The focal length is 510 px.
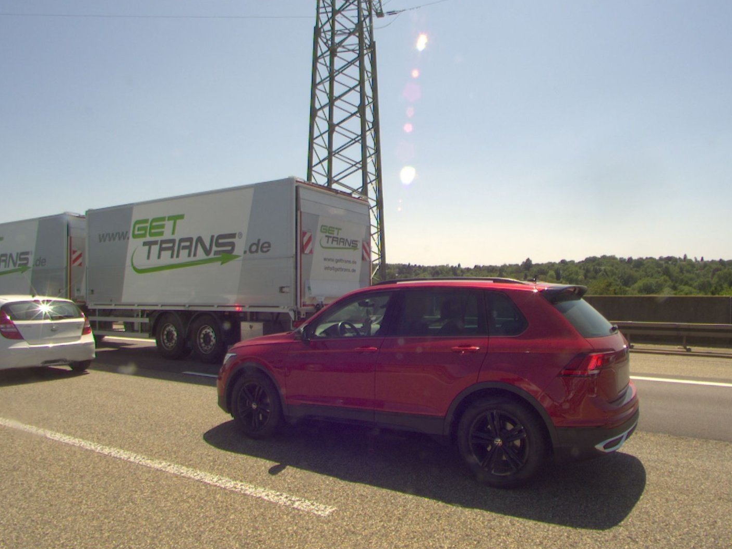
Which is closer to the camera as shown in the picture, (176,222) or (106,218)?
(176,222)

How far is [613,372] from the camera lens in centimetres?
388

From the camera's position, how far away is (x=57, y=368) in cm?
1064

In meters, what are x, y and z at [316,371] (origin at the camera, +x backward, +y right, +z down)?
(-4.88, -0.47, 0.89)

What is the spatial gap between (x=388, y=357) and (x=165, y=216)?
30.0 feet

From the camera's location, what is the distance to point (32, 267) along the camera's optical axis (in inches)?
613

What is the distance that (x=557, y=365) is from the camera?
12.4ft

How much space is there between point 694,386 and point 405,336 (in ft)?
21.4

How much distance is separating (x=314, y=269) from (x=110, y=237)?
245 inches

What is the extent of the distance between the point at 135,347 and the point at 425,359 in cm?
1273

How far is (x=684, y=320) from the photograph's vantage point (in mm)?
13675

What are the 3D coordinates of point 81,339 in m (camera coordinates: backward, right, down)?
(-9.93, -5.41, 1.20)

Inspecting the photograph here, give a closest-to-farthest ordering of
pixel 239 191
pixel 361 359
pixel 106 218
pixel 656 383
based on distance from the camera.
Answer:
pixel 361 359 < pixel 656 383 < pixel 239 191 < pixel 106 218

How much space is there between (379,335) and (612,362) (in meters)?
1.89

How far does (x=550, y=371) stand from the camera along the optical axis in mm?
3793

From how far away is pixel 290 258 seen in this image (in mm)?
9564

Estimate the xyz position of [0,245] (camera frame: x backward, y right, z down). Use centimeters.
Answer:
(-1669, -1155, -87)

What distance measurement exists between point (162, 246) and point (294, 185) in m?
4.22

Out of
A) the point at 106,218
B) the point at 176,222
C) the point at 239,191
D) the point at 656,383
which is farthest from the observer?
the point at 106,218

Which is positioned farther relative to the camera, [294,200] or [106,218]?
[106,218]

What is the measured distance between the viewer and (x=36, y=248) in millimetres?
15498

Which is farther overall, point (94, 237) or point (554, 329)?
point (94, 237)

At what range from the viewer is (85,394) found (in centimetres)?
788
